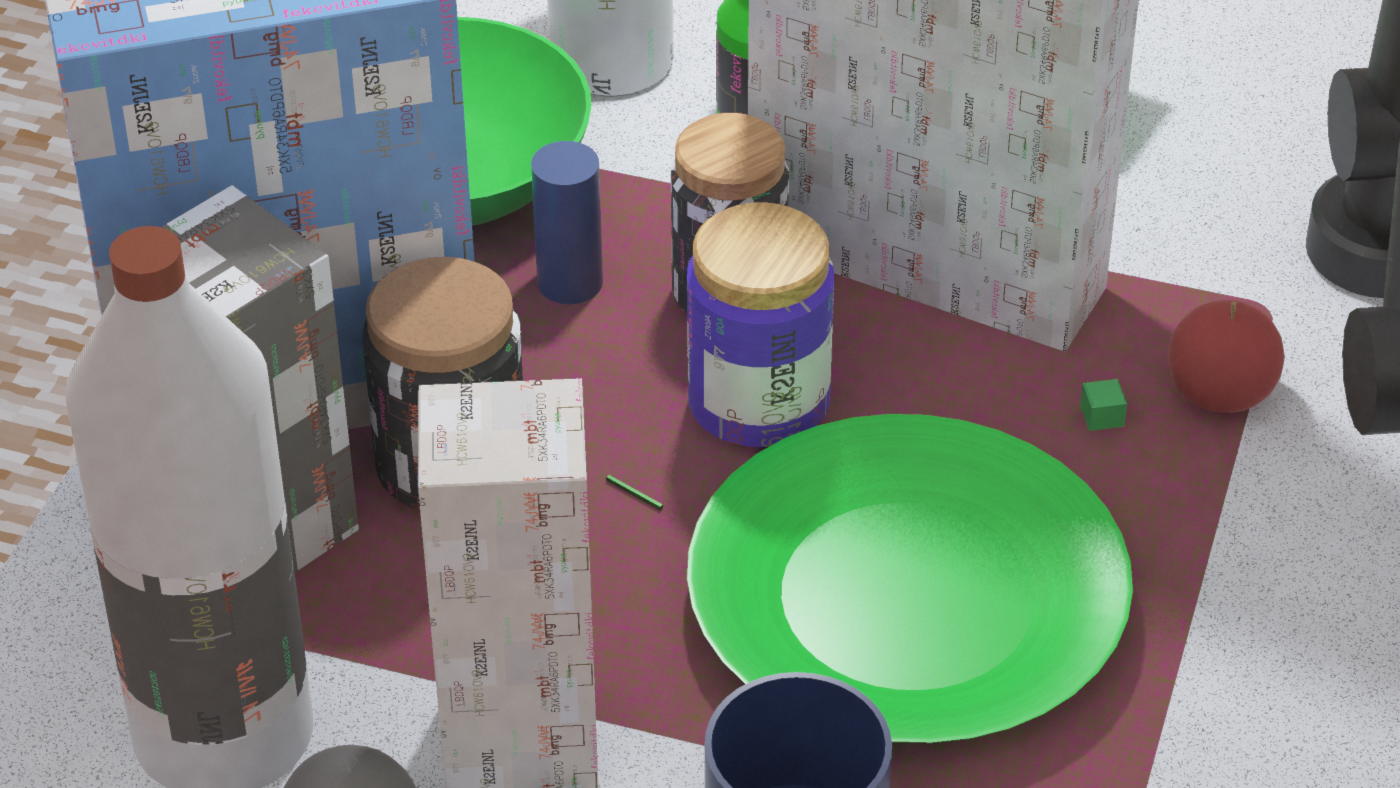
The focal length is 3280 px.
### Quick check: the jar @ (759, 324) wider than 14cm?
Nope.

### The cylinder @ (567, 222), length end to end (centimetres)?
9cm.

### Where along the depth axis is the plate @ (914, 571), counting from the camera (centimetres)?
166cm.

### is the cylinder @ (567, 222) over 6cm wide
Nope.

### What's the depth of the cylinder @ (567, 222) in this frame (centimetres)?
176cm.

